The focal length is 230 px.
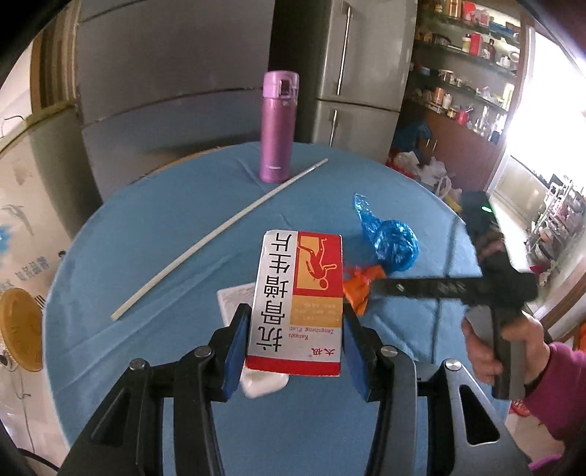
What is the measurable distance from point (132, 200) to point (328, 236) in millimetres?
436

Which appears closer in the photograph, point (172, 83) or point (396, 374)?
point (396, 374)

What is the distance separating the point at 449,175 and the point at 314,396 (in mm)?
1611

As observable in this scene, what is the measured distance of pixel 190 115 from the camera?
0.502 meters

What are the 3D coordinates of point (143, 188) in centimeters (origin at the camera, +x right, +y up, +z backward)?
(-33.0, 13.9, -40.4)

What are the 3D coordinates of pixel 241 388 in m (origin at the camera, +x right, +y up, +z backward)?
(-0.049, -0.131, -0.182)

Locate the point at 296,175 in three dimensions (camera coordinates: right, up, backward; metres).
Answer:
(0.010, 0.162, -0.469)

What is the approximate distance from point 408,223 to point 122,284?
495 millimetres

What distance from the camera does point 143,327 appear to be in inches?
8.13

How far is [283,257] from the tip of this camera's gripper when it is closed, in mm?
32

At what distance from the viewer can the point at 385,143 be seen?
1.001 meters

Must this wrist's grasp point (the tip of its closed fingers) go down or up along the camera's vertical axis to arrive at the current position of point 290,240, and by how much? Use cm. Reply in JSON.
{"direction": "up", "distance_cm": 4.1}

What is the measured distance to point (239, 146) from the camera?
57.6cm

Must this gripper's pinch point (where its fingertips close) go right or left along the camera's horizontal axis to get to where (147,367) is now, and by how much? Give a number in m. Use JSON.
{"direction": "left", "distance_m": 0.054}

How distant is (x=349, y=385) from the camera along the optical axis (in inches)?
7.57

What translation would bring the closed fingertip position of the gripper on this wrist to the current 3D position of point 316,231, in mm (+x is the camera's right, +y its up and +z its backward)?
(39, 65, -218)

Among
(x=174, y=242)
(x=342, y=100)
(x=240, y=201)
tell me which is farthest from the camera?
(x=342, y=100)

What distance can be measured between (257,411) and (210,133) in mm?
680

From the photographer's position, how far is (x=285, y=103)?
1.074 ft

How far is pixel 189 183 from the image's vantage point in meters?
0.422

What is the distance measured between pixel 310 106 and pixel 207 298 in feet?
2.728

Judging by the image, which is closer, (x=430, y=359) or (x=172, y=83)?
(x=430, y=359)

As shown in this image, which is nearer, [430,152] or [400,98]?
[400,98]

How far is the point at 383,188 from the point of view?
482 mm

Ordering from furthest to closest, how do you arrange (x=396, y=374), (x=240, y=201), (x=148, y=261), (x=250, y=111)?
(x=250, y=111)
(x=240, y=201)
(x=148, y=261)
(x=396, y=374)

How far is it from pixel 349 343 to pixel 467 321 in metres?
0.171

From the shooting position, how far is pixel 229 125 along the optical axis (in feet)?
1.936
